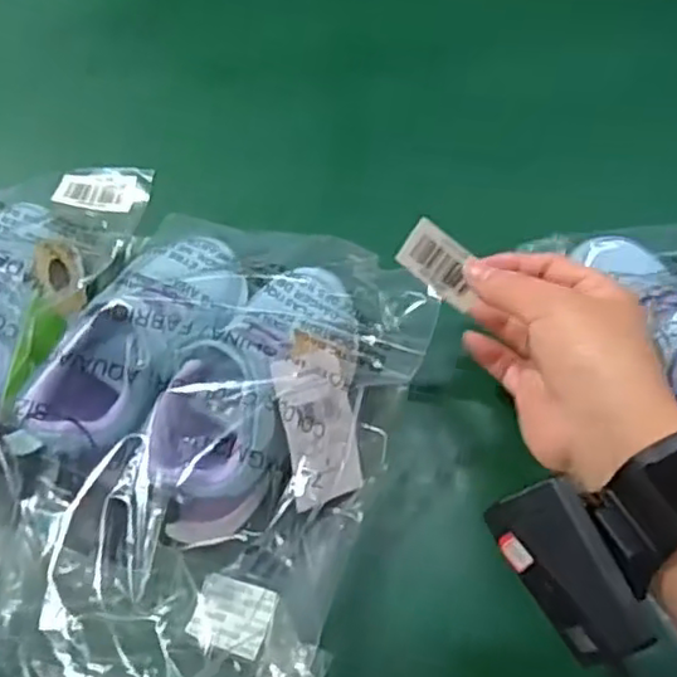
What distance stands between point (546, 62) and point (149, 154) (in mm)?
318

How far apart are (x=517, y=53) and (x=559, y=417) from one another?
1.284 feet

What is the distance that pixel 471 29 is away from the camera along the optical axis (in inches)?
25.57

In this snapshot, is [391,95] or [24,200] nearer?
[24,200]

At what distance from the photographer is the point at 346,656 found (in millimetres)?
381

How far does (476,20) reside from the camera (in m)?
0.655

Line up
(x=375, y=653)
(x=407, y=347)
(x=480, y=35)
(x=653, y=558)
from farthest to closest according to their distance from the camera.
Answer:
(x=480, y=35) > (x=407, y=347) > (x=375, y=653) > (x=653, y=558)

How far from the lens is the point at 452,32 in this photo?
2.128 ft

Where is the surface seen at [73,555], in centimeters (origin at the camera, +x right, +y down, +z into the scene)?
(-11.9, 9.7, 33.9)

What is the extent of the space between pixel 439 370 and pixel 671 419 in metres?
0.174

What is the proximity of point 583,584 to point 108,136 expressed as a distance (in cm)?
45.1

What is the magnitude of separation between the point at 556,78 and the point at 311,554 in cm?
42.8

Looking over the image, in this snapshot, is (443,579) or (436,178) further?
(436,178)

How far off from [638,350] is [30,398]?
28.4cm

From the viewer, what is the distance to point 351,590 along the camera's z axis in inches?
15.43

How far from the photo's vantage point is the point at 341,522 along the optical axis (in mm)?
403

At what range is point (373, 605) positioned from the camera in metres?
0.392

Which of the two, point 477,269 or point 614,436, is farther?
point 477,269

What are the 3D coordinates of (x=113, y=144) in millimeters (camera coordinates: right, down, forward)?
(-167, -144, 572)

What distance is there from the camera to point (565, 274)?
1.326 ft

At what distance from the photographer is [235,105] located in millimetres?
602

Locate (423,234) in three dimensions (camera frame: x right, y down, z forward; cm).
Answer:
(4.3, -5.3, 40.5)

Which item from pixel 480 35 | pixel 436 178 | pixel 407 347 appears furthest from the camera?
pixel 480 35
